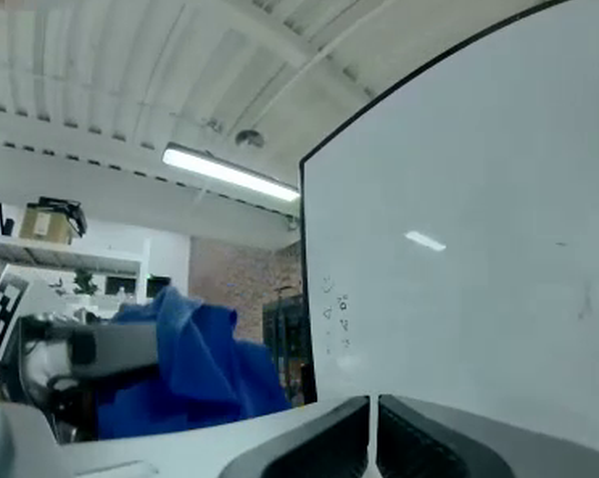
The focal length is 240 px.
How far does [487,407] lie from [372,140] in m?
0.500

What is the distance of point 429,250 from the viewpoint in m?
0.318

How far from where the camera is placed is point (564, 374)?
0.446 ft

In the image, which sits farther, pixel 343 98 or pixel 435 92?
pixel 343 98

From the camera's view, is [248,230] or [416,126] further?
[248,230]

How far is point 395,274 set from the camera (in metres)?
0.351

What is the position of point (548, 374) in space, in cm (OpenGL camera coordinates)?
(26.1, -13.9, -15.0)

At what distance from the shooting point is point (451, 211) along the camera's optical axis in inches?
12.08

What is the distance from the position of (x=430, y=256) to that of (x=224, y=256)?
3992 mm

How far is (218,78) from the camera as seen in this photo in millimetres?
1670

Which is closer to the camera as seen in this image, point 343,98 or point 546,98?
point 546,98

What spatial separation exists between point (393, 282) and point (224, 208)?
2992 millimetres

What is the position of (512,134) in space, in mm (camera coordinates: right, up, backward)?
(287, 168, -262)

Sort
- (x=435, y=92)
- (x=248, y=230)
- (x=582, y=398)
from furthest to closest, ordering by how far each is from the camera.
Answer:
(x=248, y=230), (x=435, y=92), (x=582, y=398)

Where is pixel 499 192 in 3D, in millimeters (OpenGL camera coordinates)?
(256, 74, -258)

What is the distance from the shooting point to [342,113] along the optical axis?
5.986ft

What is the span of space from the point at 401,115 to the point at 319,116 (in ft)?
5.246

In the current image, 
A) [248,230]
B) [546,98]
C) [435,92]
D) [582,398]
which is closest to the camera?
[582,398]

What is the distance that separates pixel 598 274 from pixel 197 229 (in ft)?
10.591

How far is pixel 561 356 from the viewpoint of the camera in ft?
0.478

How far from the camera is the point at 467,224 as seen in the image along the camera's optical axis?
283 mm

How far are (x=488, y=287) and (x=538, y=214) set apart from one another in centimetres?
11.3

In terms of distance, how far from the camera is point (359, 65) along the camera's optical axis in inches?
57.92
